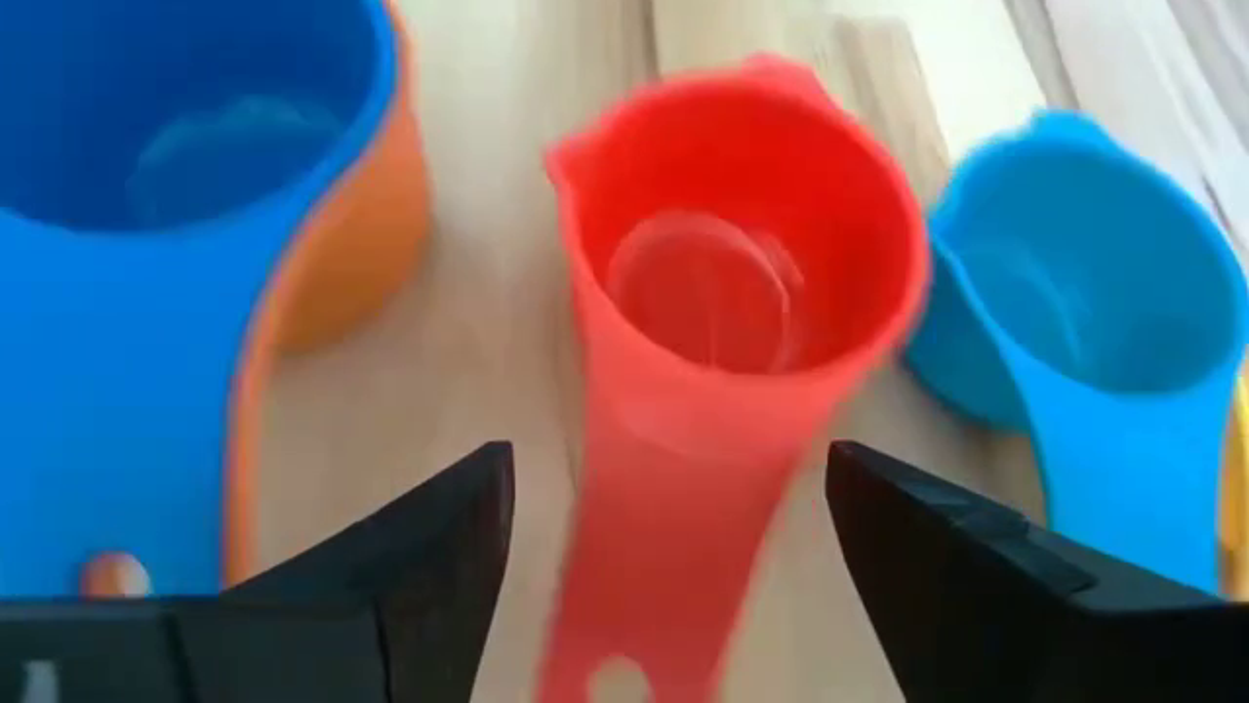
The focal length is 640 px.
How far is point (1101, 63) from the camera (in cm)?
22.5
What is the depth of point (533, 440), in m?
0.152
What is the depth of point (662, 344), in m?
0.158
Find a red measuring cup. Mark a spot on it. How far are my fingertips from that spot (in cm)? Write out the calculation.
Where the fingertips would meet: pixel (687, 462), depth ≈ 10.9 cm
Red measuring cup: pixel (732, 293), depth ≈ 16.5 cm
Forward = object depth − fingertip depth = 16.5 − 10.9 = 5.6 cm
Right of the fingertips ≈ 1.7 cm
Down from the fingertips ≈ -3.4 cm
Straight-line distance = √(forward² + right² + down²) = √(5.6² + 1.7² + (-3.4)²) = 6.8 cm
